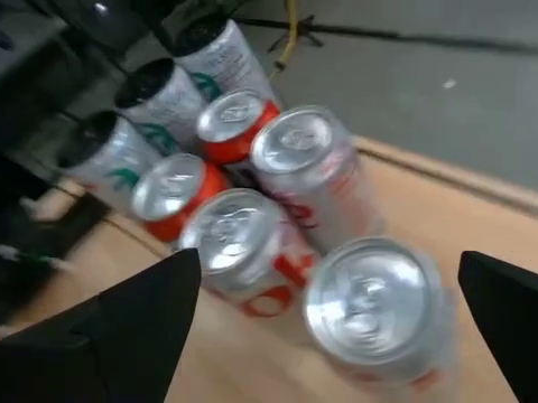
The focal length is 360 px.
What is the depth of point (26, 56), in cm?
74.6
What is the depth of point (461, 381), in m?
0.225
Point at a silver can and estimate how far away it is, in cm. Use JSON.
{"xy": [371, 302], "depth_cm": 15.0}
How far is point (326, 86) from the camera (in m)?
1.960
